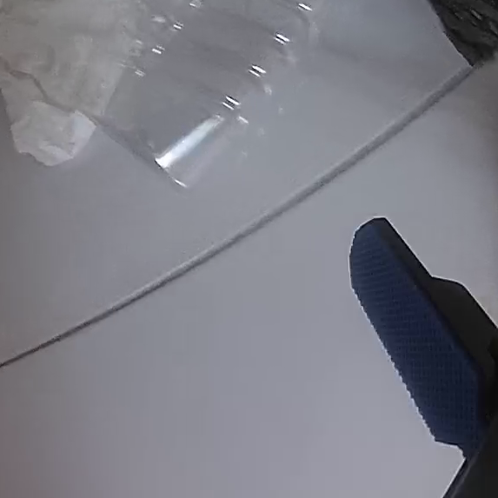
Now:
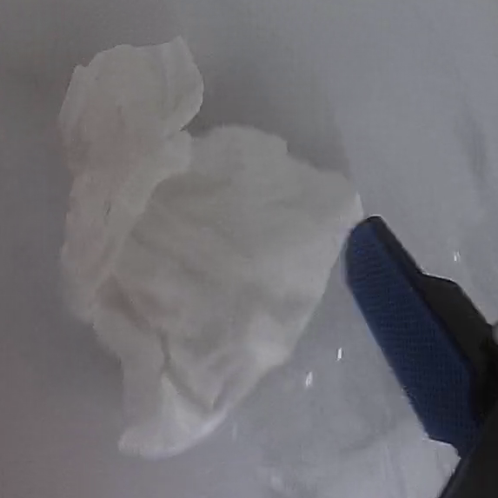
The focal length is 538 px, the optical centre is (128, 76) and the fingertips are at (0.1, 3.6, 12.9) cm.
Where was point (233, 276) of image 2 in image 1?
[54, 18]
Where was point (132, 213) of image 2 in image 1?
out of view
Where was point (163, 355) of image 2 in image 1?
[37, 89]
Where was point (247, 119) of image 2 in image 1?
out of view
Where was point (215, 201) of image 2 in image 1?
out of view
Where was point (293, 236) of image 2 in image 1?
out of view
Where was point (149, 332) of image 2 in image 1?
[23, 77]
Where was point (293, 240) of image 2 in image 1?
out of view
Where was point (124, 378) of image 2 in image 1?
[5, 96]
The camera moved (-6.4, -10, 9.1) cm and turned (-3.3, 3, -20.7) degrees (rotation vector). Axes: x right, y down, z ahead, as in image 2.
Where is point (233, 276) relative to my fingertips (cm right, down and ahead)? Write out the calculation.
In image 1: (54, 18)
Lens distortion: significant, but it mostly cancels in the depth
Without the rotation = (54, 18) rotated by (3.3, -3, 20.7) degrees = (56, -41)
Parallax in y = -41 - 276 = -317 px
Pixels from centre = -41 - 76 = -117 px
Depth = (focal length * move down - pixels from centre * move ahead) / parallax = (538 * (-10) - (-117) * 9.1) / (-317) = (-5380 - (-1064.7)) / (-317) = -4315.3 / (-317) = 13.6 cm
Right of the camera ≈ 2.8 cm
Down from the camera ≈ 5.4 cm
Offset = (right, down, depth) - fingertips = (2.8, 5.4, 13.6) - (0.1, 3.6, 12.9) = (2.7, 1.8, 0.7) cm
Would closing now pinch that exact spot? no
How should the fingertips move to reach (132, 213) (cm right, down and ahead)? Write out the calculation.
In image 1: out of view, so can't triangulate
Depth ≈ 13.9 cm
Right of the camera = (x - centre x) * depth / focal length = (132 - 128) * 13.9 / 538 = 0.1 cm
Down from the camera = (y - centre y) * depth / focal length = (213 - 76) * 13.9 / 538 = 3.5 cm
Offset = (right, down, depth) - fingertips = (0.1, 3.5, 13.9) - (0.1, 3.6, 12.9) = (0.0, -0.1, 1.0) cm
Would closing now pinch that exact spot? maybe
